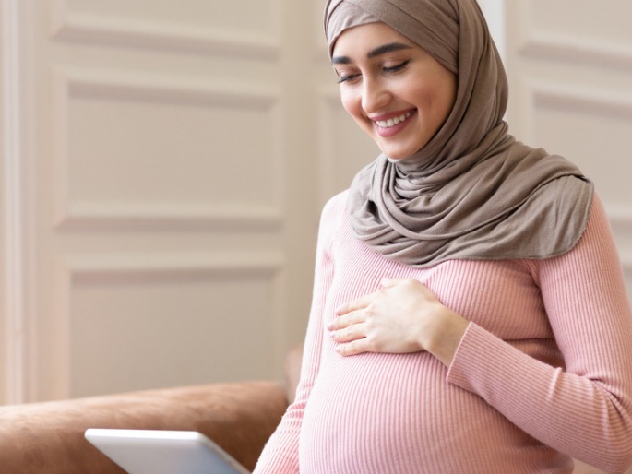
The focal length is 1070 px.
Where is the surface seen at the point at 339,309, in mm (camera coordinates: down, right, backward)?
(100, 33, -1468)

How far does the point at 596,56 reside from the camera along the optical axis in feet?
9.30

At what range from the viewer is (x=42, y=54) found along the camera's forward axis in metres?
2.25

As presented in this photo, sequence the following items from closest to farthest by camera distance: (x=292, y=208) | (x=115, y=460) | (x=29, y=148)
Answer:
1. (x=115, y=460)
2. (x=29, y=148)
3. (x=292, y=208)

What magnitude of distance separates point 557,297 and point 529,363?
0.32 feet

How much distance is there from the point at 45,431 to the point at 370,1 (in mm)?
847

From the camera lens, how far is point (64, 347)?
225 centimetres

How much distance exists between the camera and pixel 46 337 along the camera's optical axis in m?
2.25

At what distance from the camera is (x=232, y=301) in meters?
2.53

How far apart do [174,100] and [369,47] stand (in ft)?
3.51

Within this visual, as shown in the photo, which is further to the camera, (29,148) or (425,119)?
(29,148)

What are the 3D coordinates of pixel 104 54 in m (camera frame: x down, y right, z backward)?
(-0.39, -0.46, -2.33)

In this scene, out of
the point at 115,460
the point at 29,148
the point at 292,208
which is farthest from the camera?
the point at 292,208

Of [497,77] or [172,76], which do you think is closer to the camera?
[497,77]

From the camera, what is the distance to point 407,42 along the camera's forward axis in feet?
4.68

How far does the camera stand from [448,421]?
1309 mm

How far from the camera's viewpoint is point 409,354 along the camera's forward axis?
53.7 inches

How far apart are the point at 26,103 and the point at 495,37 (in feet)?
3.70

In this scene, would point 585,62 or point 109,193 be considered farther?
point 585,62

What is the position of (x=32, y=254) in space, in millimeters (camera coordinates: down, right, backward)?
(38, -587, -2219)

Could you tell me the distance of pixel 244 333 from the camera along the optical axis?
2.55m

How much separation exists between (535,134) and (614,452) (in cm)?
150

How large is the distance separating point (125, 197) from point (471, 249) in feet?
3.77
